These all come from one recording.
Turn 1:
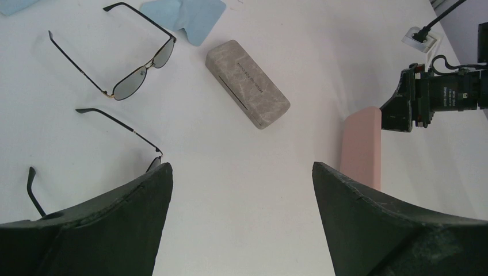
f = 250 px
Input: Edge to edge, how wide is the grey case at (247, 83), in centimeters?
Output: About 7.2 centimeters across.
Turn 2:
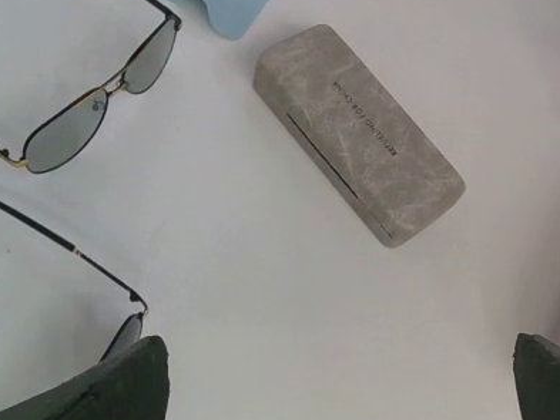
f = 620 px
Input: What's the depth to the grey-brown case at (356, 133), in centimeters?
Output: Close to 41.0 centimeters.
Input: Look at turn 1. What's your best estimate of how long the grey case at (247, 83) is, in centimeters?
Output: About 16.2 centimeters.
